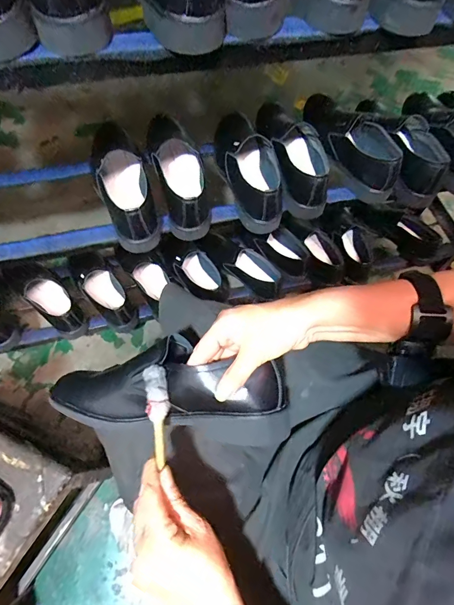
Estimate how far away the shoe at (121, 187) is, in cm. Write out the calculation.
Edge pixels: (105, 122), (140, 253)
True span parallel to the image plane ≈ 23.9 cm
Span in the image = √((140 - 105)² + (253 - 122)²) = 136 px
Focal length ≈ 360 px
Depth = focal length × true span / span in the image = 360 × 23.9 / 136 = 63.3 cm
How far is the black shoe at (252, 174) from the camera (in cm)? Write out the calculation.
Edge pixels: (227, 115), (274, 230)
True span parallel to the image plane ≈ 22.8 cm
Span in the image = √((274 - 227)² + (230 - 115)²) = 124 px
Depth = focal length × true span / span in the image = 360 × 22.8 / 124 = 66.2 cm
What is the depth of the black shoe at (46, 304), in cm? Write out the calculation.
Edge pixels: (9, 266), (84, 334)
True span parallel to the image plane ≈ 24.0 cm
Span in the image = √((84 - 9)² + (334 - 266)²) = 101 px
Depth = focal length × true span / span in the image = 360 × 24.0 / 101 = 85.5 cm
